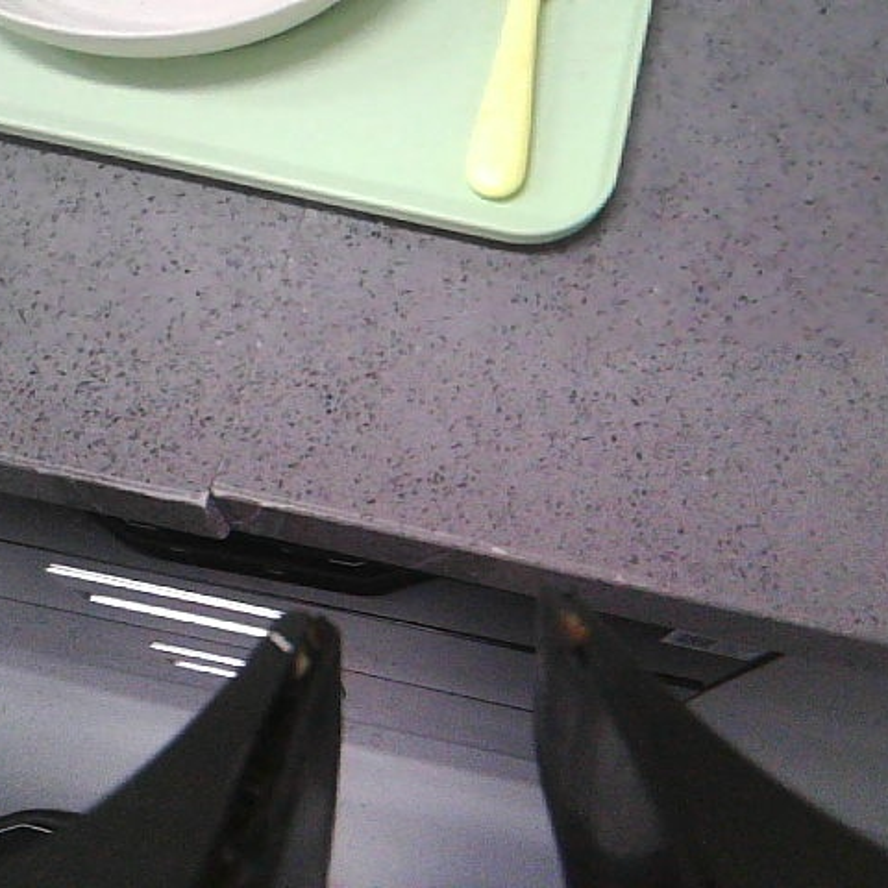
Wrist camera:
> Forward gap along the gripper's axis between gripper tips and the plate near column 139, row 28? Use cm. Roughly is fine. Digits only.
31
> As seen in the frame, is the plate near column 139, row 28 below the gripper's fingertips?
no
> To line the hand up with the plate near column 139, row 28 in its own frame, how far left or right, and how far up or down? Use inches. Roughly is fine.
5 to the left and 4 up
